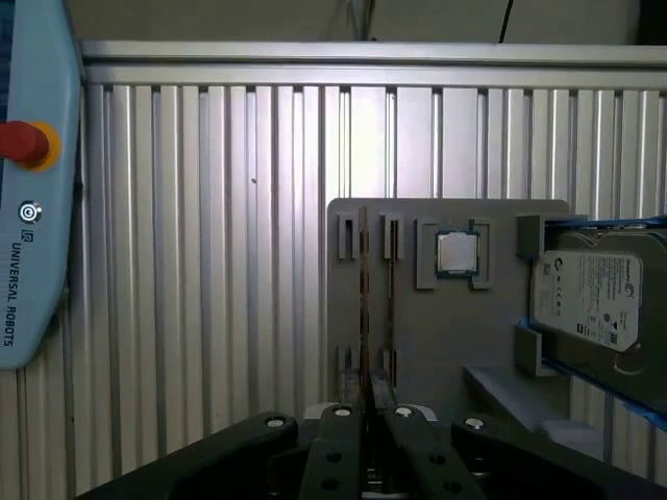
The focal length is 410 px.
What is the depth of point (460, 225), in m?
0.343
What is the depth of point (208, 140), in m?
0.346
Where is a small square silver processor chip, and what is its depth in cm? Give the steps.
Location: (456, 247)
Edges: (457, 232), (457, 273)
Size in pixels = 273 - 232 = 41 px
True size ≈ 3.3 cm
Distance from the camera = focal length * true size / size in pixels = 410 * 3.3 / 41 = 33.0 cm
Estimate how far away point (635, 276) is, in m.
0.232
